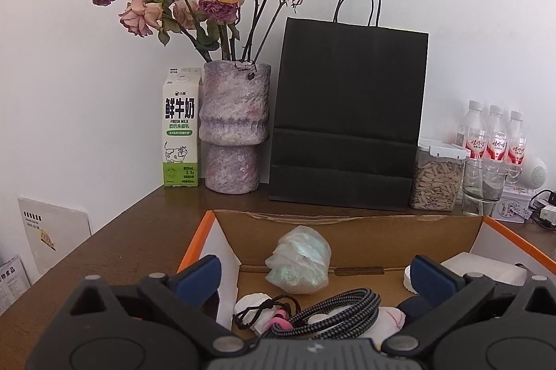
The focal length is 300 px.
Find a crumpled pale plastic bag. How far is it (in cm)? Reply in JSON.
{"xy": [299, 264], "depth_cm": 25.1}
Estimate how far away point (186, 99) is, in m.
0.505
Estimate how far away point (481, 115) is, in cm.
58.3
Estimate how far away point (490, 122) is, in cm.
57.0
